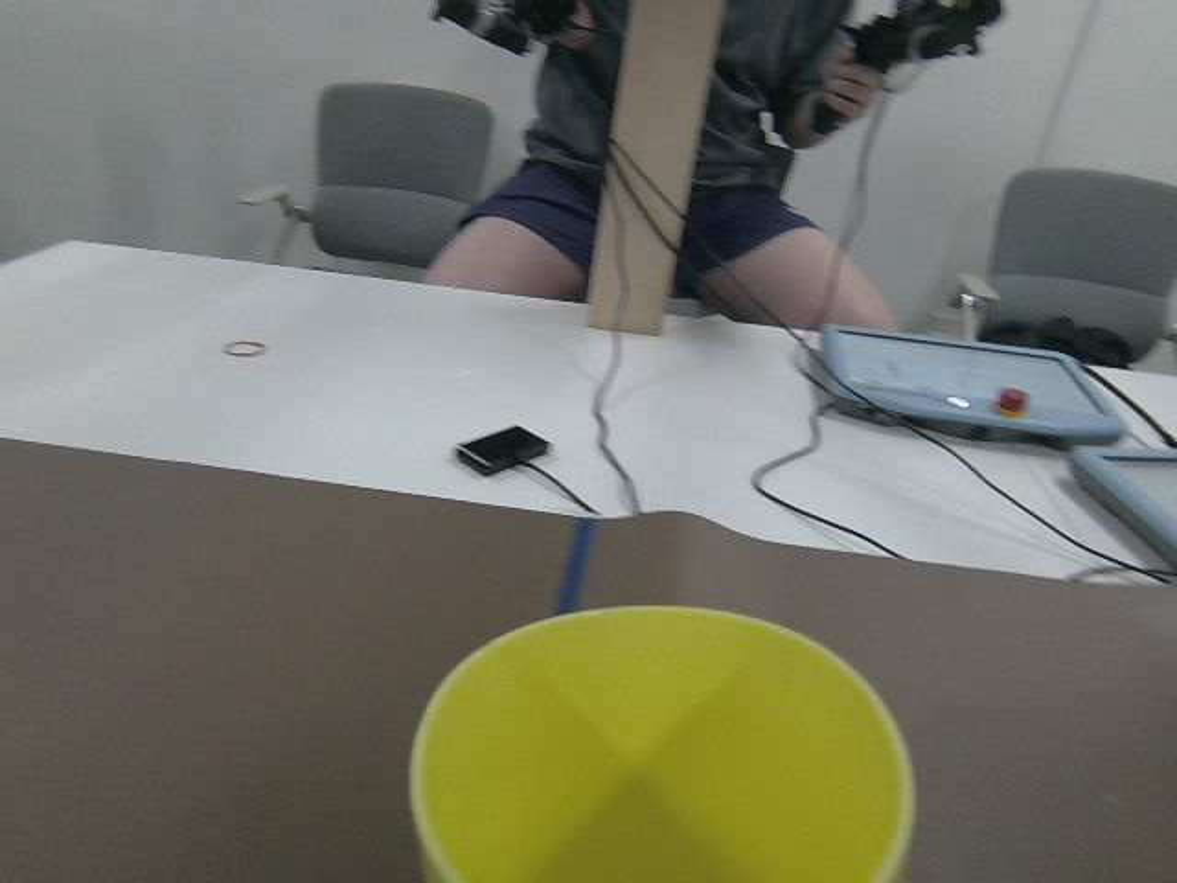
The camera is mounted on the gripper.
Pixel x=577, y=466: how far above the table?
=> Its height is 0 mm.
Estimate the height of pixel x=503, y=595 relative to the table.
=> It's 81 mm up.
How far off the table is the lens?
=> The camera is at 345 mm.
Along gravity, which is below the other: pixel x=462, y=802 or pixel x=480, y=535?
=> It's pixel x=480, y=535.
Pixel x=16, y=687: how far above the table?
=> Its height is 83 mm.
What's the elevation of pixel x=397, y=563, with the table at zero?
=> It's 81 mm up.
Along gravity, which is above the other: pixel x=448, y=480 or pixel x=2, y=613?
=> Pixel x=2, y=613 is higher.
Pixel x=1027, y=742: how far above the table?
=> Its height is 82 mm.
